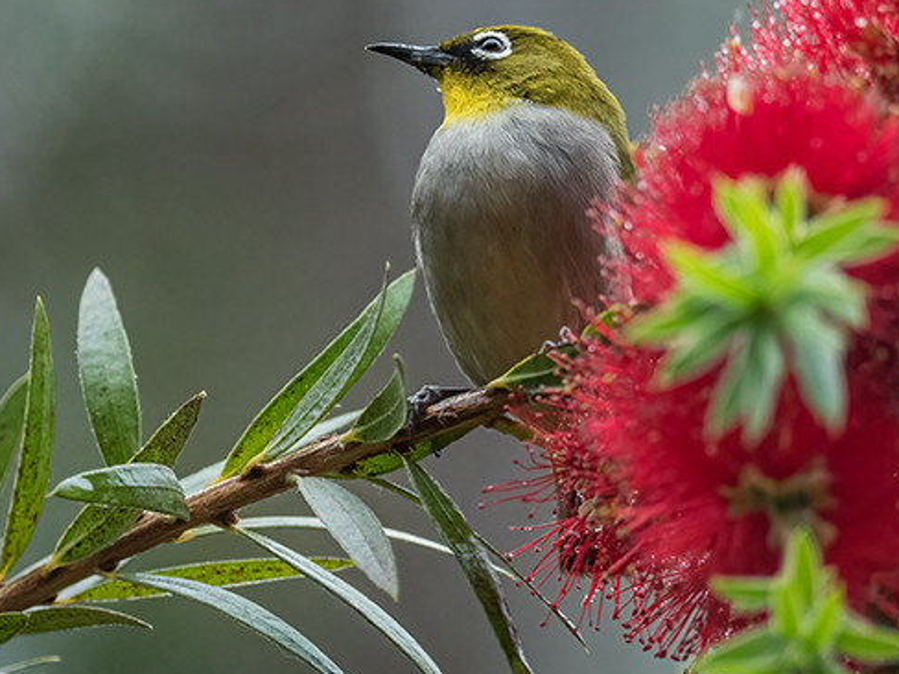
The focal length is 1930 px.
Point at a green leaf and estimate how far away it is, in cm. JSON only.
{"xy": [201, 575], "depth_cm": 35.1}
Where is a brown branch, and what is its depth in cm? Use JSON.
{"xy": [214, 511], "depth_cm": 32.5}
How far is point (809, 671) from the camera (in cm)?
23.1
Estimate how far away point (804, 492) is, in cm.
26.0
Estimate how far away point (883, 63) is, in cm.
29.7
